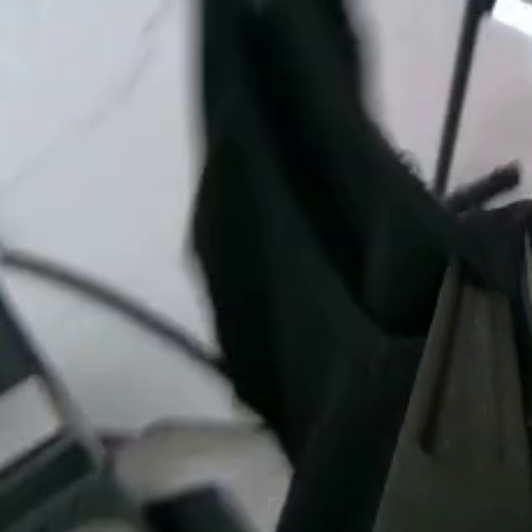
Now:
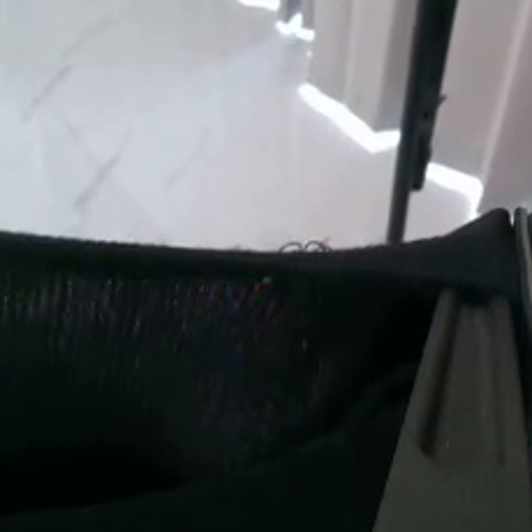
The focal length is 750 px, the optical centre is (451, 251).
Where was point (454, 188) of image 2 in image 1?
[527, 31]
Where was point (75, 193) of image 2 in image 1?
[141, 19]
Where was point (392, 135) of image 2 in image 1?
out of view
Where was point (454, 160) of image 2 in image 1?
out of view
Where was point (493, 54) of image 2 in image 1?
out of view
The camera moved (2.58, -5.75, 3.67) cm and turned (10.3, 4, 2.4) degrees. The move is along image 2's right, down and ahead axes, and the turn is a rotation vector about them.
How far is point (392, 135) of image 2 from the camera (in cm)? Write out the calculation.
Match in image 1: out of view, so can't triangulate
Depth by eye ≈ 178.7 cm
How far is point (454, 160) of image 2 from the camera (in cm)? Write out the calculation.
Match in image 1: out of view, so can't triangulate
Depth by eye ≈ 169.6 cm
